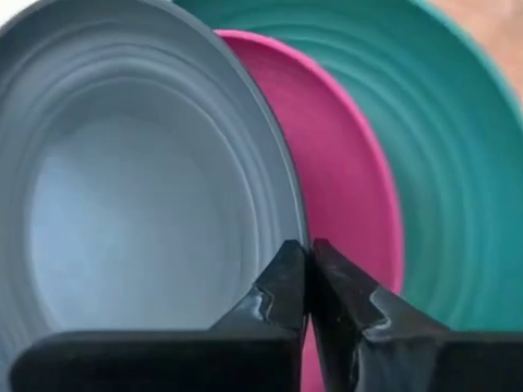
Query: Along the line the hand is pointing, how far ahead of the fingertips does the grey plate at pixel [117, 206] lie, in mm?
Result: Approx. 52 mm.
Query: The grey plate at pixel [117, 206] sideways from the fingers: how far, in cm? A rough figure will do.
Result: Best guess: 8 cm to the left.
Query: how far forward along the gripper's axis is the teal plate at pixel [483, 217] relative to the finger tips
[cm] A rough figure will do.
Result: The teal plate at pixel [483, 217] is 5 cm ahead.
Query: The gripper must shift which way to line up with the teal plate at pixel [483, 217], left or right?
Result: Confirmed: right.
